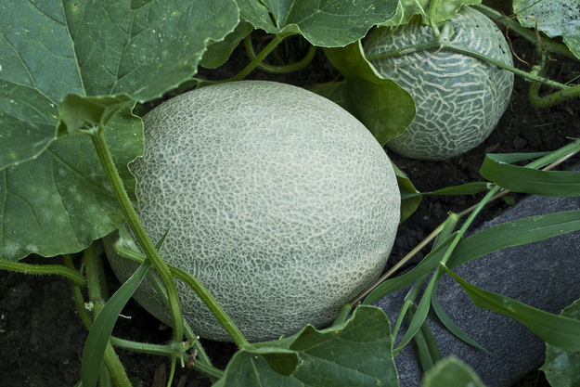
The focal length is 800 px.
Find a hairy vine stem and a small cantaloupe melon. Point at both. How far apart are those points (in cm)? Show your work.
Hairy vine stem: at (138, 227), depth ≈ 38.0 cm
Small cantaloupe melon: at (264, 206), depth ≈ 42.2 cm
Gap across the image ≈ 6.0 cm
Depth gap = 42.2 - 38.0 = 4.2 cm
Distance = sqrt(gap across the image^2 + depth gap^2) = sqrt(6.0^2 + 4.2^2) = 7.3 cm
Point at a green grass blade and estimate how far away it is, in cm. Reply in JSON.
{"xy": [411, 274], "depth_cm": 44.9}
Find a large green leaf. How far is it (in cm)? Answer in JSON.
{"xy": [372, 94], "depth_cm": 51.1}
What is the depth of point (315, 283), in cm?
43.9
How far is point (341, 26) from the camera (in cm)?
46.0
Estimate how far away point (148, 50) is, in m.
0.400
